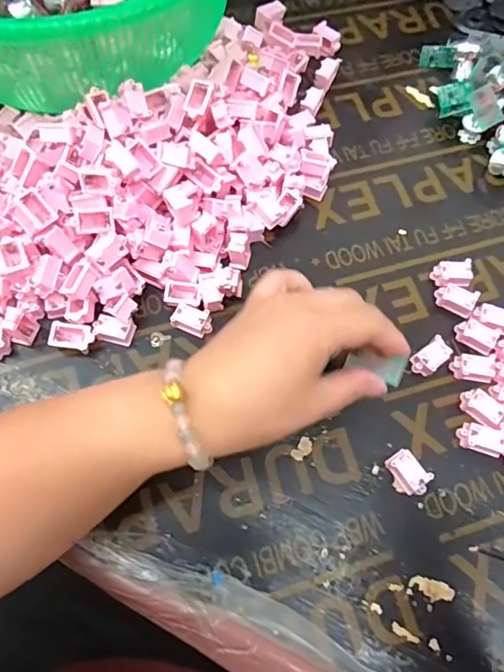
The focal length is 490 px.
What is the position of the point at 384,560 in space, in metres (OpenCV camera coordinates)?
(0.086, 0.146, 0.318)

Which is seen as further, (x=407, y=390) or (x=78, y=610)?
(x=78, y=610)

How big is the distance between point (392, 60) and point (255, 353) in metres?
0.39

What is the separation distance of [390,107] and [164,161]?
231 mm

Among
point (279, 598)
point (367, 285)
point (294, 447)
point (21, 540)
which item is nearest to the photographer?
point (21, 540)

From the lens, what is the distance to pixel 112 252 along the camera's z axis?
34.7 centimetres

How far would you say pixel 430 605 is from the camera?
0.31 meters

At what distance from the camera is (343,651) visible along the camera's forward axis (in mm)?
299

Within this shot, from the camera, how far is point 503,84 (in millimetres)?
428

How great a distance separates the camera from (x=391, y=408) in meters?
0.35

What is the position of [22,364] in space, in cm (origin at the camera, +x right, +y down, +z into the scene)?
(-16.7, 2.1, 35.6)

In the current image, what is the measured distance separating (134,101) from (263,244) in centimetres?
14.4

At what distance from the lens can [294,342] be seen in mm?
252

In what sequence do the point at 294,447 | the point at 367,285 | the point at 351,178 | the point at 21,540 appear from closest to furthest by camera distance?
the point at 21,540, the point at 294,447, the point at 367,285, the point at 351,178

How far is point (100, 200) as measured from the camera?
1.176ft

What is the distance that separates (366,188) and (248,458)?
0.25 m

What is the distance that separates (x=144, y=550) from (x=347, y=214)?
301mm

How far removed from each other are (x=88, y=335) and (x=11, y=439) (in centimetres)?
10.2

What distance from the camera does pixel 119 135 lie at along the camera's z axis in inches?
14.48

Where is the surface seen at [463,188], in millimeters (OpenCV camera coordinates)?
(185, -129, 430)

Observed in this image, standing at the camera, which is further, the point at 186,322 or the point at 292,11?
the point at 292,11

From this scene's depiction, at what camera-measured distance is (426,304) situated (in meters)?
0.39

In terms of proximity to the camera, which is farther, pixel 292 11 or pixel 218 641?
pixel 292 11
